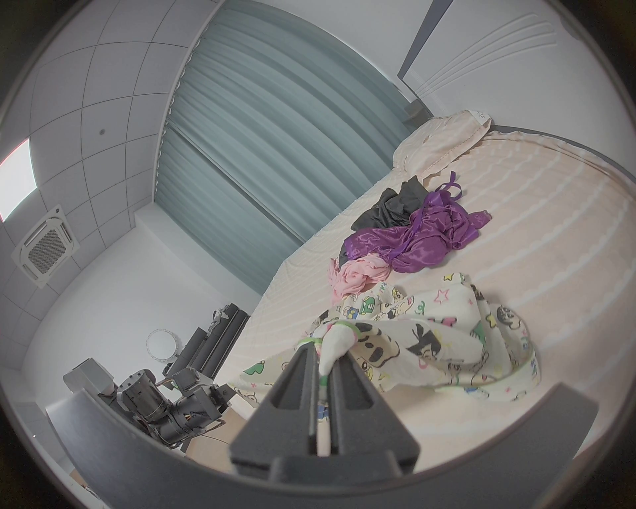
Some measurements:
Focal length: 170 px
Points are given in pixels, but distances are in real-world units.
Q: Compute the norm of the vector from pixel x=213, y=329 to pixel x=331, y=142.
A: 2.8 metres.
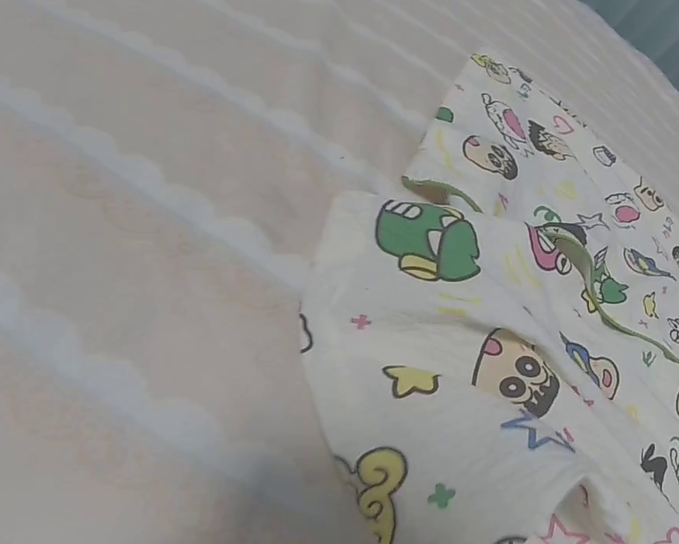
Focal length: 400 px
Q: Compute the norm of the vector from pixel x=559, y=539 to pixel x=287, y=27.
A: 0.3 metres.
